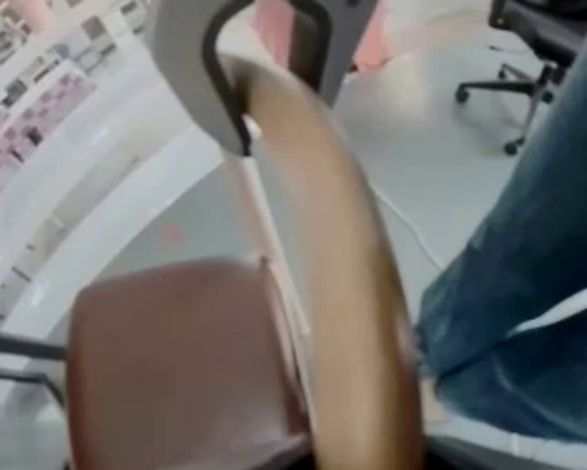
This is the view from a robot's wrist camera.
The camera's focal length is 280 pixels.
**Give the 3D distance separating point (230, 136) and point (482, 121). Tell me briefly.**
roughly 1239 millimeters

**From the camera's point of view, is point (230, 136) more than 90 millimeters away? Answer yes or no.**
yes

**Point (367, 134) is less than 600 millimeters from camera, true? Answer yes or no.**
no

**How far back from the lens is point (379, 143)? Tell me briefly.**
1025 millimeters.

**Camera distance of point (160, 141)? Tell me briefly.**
Estimated at 2008 millimeters.

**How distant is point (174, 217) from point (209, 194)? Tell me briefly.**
Somewhere around 157 millimeters.

